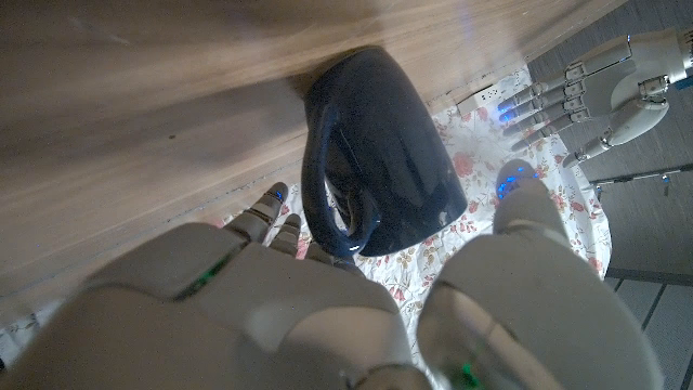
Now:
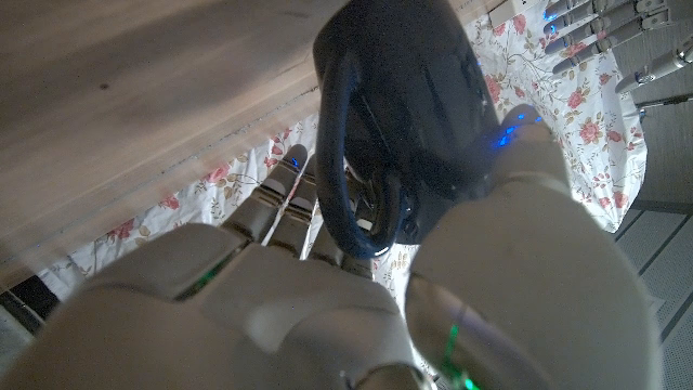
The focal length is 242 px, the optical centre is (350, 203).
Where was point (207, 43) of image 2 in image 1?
[239, 116]
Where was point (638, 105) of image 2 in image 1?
[593, 182]
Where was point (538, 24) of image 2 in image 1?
[496, 114]
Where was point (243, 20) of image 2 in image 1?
[267, 102]
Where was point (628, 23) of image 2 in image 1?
[561, 117]
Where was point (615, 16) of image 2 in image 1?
[551, 112]
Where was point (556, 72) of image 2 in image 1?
[515, 150]
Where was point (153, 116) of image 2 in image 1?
[180, 168]
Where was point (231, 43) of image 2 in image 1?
[255, 117]
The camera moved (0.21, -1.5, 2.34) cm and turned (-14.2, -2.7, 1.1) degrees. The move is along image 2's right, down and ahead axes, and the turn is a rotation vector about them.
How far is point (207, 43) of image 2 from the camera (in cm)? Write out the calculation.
Match in image 1: (239, 116)
Lens distortion: small, but non-square pixels can throw off triangulation
Estimated depth: about 10.3 cm
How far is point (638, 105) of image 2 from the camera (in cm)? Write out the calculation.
Match in image 1: (593, 182)
Lens distortion: small, but non-square pixels can throw off triangulation
Estimated depth: about 73.6 cm
